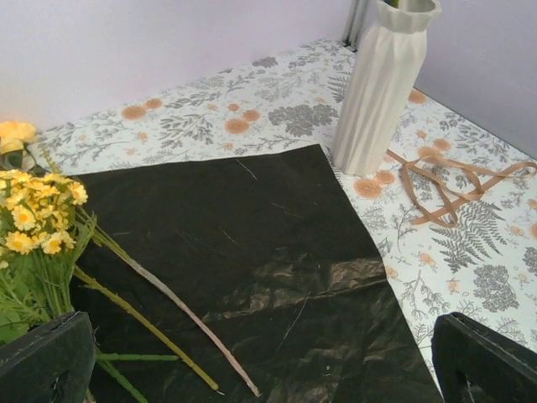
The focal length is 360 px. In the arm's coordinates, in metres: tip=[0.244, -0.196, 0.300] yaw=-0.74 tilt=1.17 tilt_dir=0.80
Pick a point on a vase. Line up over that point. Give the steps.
Vase: pixel (393, 45)
Spot straight below the gripper: below the image
Error right in the image ≈ 0.156 m
Error up in the image ≈ 0.366 m
Image right, in the arm's axes = (cos(yaw), sin(yaw)) = (cos(-0.74), sin(-0.74)) = (0.738, -0.674)
Image up, in the arm's axes = (-sin(yaw), cos(yaw)) = (0.674, 0.738)
Move = error right * image right + error up * image up = 0.156 * (0.738, -0.674) + 0.366 * (0.674, 0.738) = (0.362, 0.165) m
New position = tip + move = (0.244, -0.196) + (0.362, 0.165) = (0.606, -0.031) m
Length of the move = sqrt(0.362^2 + 0.165^2) = 0.398 m
Lined up before the move (within 0.02 m)? 0.398 >= 0.02, so no
